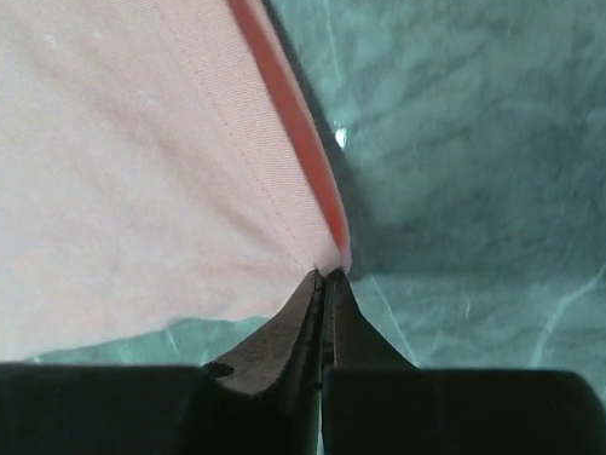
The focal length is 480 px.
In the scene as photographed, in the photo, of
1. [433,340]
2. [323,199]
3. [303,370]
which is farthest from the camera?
[433,340]

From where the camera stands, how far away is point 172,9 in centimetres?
12.7

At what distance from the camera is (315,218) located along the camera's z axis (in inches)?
5.70

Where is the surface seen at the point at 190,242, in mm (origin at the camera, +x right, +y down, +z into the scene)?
(-38, 5, 166)

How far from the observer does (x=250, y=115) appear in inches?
5.31

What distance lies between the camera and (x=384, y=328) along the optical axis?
166 mm

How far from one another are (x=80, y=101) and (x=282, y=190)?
0.068 m

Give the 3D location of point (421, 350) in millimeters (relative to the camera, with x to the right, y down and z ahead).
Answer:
(42, 44, 167)

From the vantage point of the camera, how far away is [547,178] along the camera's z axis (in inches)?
4.84

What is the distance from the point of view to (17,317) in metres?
0.218

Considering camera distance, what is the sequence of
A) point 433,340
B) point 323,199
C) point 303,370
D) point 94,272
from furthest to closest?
point 94,272 > point 433,340 > point 323,199 > point 303,370

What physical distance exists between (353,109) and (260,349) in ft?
0.235

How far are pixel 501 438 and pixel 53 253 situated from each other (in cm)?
19.2

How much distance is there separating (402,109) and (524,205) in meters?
0.044

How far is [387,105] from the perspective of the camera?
0.125 metres

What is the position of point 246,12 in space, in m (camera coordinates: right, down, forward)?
(-0.014, -0.054, 0.121)

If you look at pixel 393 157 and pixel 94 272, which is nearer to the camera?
pixel 393 157

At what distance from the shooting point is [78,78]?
0.146 metres

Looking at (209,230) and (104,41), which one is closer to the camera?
(104,41)

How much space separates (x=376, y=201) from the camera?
0.141m

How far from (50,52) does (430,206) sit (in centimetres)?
12.0

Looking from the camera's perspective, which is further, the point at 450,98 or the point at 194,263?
the point at 194,263

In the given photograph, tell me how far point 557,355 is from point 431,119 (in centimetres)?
9.2
